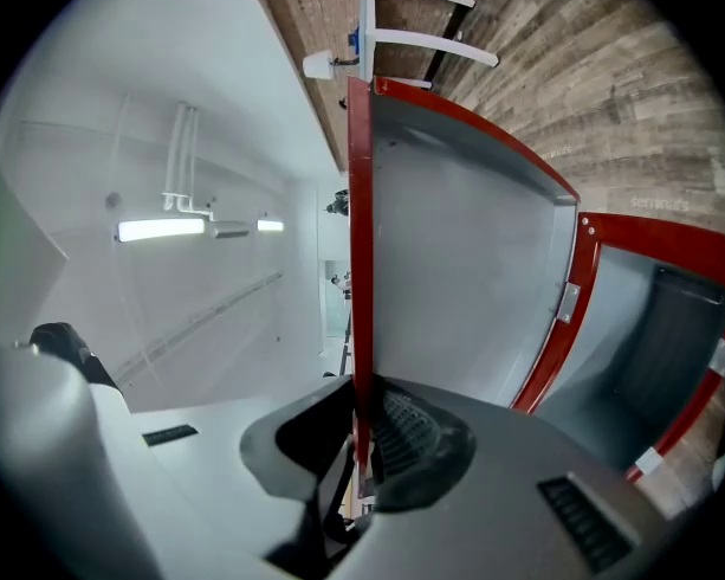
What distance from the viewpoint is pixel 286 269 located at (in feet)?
16.824

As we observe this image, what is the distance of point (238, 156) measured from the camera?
238.3 centimetres

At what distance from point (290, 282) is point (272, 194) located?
8.381 feet

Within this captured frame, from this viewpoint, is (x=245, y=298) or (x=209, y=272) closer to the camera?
(x=209, y=272)

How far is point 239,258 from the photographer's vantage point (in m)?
3.223

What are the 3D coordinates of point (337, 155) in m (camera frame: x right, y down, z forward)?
(-0.527, -2.849, 3.270)

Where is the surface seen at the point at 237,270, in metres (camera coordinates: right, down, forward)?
(-2.536, -0.396, 3.199)

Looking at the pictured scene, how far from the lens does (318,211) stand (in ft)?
15.373

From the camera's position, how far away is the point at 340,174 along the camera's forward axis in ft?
13.714

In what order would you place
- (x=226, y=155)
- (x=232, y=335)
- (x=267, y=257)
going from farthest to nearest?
1. (x=267, y=257)
2. (x=232, y=335)
3. (x=226, y=155)

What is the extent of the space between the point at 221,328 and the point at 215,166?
2751mm

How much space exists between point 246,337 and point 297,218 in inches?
131.82

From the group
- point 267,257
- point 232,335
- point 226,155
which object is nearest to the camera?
point 226,155

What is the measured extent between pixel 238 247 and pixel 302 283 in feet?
7.836

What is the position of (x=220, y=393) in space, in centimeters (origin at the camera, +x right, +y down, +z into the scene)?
(-257.6, 188.1, 248.4)

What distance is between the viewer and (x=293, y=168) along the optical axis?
3570 millimetres

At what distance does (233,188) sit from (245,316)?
100.71 inches

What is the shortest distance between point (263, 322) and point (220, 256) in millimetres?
2089

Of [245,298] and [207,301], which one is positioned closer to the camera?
[207,301]

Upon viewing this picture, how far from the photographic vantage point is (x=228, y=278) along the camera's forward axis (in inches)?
116.84

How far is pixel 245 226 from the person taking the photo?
2.703m

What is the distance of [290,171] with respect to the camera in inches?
143.84

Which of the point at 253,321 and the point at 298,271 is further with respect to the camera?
the point at 298,271
